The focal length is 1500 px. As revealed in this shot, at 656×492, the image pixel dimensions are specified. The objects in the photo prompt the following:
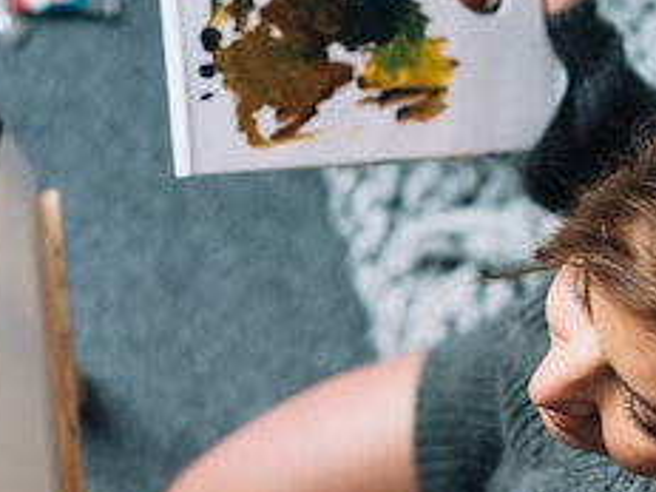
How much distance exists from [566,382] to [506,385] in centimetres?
29

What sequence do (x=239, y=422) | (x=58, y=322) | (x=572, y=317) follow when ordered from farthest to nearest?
(x=239, y=422) → (x=58, y=322) → (x=572, y=317)

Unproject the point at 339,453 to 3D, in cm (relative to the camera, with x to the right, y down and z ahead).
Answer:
(1, 15, 110)

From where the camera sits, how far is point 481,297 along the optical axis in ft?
4.22

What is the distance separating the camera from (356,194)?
1381 millimetres

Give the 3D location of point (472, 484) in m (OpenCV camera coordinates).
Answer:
(0.10, 0.17, 1.06)

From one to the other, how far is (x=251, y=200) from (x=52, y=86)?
0.22 metres

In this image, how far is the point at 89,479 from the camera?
1322 millimetres

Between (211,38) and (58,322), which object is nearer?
(211,38)

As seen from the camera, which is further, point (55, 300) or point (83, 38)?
point (83, 38)

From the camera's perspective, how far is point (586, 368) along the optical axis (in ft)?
2.26

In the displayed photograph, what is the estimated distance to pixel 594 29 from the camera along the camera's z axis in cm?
104

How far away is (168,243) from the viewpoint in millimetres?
1407

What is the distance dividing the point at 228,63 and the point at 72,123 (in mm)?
529

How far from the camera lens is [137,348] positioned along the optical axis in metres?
1.37

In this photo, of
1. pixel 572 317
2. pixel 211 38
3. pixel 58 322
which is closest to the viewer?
pixel 572 317

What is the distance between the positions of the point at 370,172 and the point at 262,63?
44 cm

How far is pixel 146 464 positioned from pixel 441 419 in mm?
376

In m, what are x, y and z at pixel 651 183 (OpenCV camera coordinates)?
(0.15, -0.03, 0.69)

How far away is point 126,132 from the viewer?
143cm

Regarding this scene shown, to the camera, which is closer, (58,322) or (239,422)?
(58,322)

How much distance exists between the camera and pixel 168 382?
1366 mm

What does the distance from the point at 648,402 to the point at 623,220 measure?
3.2 inches
